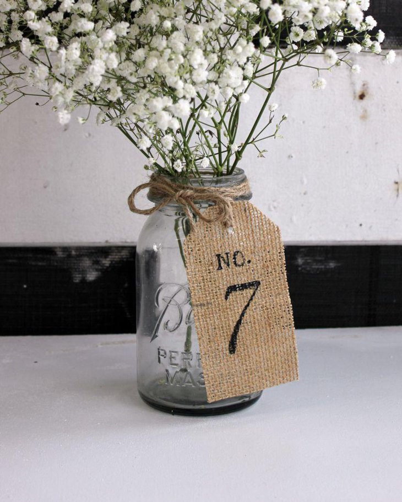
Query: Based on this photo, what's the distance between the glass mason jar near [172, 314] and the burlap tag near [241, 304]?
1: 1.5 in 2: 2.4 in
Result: 2
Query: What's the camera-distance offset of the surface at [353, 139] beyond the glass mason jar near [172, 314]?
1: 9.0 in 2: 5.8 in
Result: 2
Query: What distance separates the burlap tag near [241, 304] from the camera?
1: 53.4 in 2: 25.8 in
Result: 2
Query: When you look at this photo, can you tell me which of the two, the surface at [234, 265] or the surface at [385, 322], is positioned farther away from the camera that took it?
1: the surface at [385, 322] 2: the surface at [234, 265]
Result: 1
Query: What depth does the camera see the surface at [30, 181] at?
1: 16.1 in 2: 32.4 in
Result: 2
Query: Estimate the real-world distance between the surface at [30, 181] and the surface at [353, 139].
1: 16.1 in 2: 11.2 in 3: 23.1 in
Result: 2
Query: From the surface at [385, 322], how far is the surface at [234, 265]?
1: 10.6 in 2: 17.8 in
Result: 1
